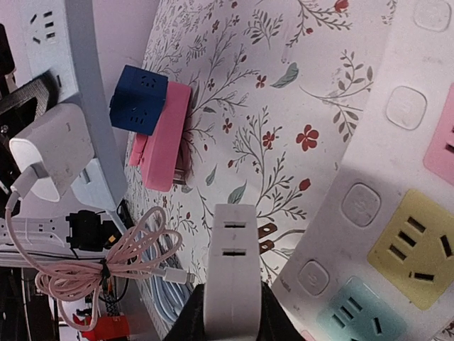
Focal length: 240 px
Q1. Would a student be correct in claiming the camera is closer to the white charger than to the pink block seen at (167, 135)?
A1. yes

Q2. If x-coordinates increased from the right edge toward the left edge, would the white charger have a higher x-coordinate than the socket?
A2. yes

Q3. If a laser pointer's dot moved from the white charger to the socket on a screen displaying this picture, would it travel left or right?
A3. right

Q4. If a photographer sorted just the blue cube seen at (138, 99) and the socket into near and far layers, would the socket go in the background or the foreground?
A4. the foreground

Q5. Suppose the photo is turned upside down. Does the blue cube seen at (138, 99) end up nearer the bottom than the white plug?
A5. yes

